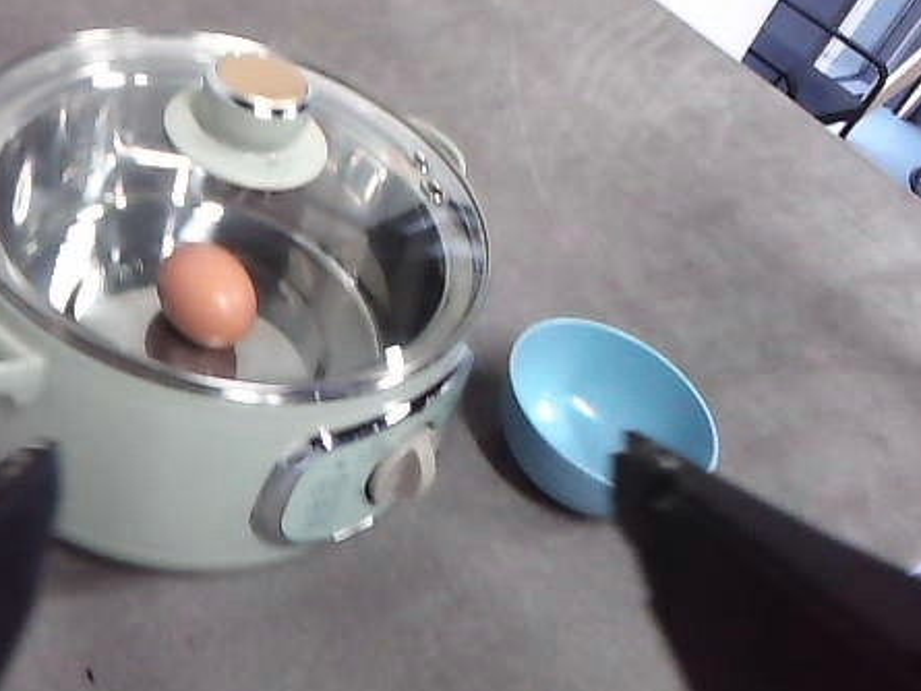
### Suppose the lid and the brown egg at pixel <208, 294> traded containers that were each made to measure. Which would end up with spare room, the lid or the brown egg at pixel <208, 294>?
the brown egg

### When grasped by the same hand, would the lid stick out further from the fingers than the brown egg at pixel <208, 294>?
yes

